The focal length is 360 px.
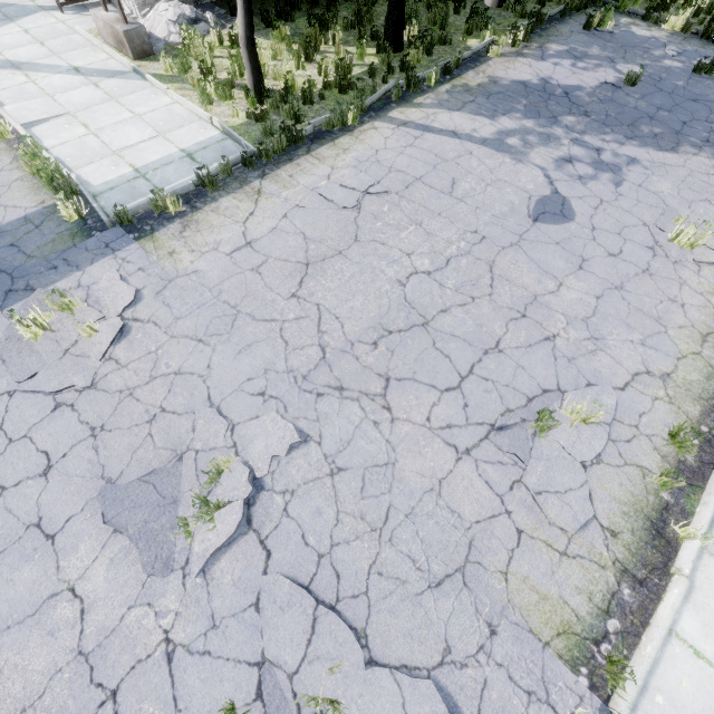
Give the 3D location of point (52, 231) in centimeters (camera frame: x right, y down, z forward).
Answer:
(-511, -211, 600)

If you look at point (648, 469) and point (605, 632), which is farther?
point (648, 469)

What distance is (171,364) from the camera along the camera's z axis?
483cm

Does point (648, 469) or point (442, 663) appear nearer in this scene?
point (442, 663)

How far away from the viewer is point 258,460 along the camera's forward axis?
13.9 ft

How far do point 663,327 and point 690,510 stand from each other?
276 centimetres

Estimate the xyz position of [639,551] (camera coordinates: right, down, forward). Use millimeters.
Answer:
(3102, 2135, 3916)

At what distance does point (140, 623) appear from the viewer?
3.42m

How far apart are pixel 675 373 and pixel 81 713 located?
25.5 ft

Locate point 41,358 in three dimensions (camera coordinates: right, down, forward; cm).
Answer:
(-423, 2, 479)

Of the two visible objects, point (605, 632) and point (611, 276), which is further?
point (611, 276)

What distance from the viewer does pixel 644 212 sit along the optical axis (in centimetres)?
693

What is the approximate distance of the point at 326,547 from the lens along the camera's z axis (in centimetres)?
381

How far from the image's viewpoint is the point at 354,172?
720 cm

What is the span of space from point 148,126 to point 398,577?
377 inches

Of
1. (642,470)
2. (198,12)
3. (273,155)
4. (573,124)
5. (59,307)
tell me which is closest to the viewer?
(642,470)

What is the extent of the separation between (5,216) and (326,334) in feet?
19.8

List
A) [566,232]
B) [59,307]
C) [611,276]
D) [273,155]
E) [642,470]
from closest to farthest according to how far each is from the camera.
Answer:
[642,470]
[59,307]
[611,276]
[566,232]
[273,155]

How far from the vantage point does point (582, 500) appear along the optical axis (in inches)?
161

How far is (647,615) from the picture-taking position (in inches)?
143

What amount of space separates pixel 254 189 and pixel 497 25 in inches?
379

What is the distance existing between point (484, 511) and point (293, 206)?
5.80 metres

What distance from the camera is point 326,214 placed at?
6.51 metres
